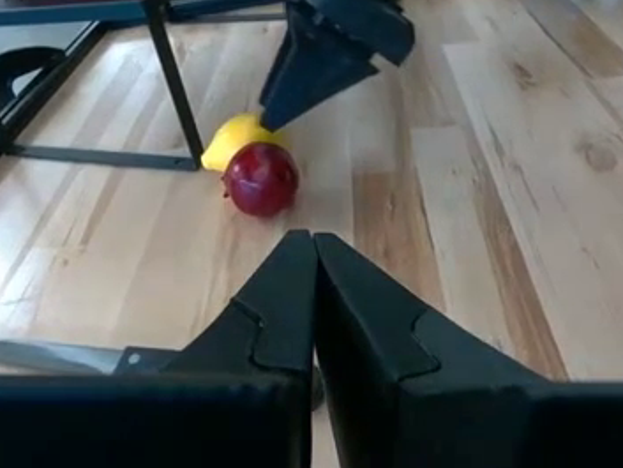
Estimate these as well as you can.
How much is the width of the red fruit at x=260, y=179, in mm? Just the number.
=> 45
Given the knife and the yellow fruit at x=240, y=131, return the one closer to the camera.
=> knife
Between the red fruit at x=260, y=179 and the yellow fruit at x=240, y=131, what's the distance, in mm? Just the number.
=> 60
